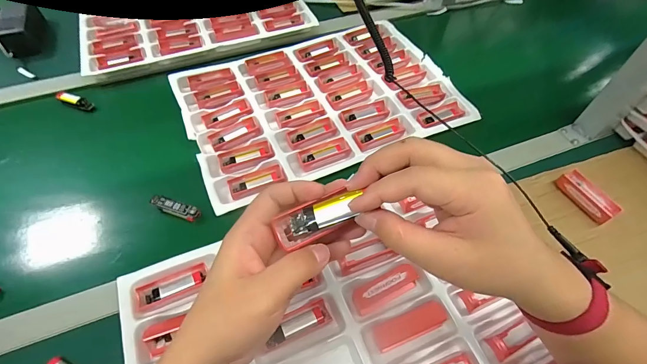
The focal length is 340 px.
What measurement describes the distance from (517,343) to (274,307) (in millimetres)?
286

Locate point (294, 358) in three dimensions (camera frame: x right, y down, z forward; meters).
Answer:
(-0.030, 0.188, 0.363)

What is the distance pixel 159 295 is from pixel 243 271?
0.739 ft

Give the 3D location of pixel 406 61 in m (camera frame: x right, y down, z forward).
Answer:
(0.163, -0.237, 0.675)

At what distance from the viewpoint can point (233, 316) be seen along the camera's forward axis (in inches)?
8.68

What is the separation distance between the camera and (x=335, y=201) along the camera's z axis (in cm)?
24.2

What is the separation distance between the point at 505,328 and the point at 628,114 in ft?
1.40

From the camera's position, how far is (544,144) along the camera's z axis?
590 millimetres

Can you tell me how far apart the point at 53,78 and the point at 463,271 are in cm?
79.1

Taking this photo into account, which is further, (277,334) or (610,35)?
(610,35)

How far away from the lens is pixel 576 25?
132.1 cm

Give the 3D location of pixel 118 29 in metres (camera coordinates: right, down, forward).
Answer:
(-0.422, -0.314, 0.706)

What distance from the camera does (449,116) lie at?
58.2cm

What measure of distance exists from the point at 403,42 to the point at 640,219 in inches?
19.25

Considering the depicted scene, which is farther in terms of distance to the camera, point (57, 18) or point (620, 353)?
point (57, 18)

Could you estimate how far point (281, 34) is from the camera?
2.377ft

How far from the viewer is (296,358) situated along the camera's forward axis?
363 mm

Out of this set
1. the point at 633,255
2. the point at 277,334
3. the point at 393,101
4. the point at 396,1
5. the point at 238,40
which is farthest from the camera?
the point at 396,1

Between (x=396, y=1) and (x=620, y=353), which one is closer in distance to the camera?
(x=620, y=353)

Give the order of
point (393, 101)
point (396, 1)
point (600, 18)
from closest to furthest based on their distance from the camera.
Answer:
point (393, 101), point (396, 1), point (600, 18)

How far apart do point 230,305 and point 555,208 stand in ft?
1.57

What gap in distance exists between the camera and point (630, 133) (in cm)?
54.8

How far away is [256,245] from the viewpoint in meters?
0.25
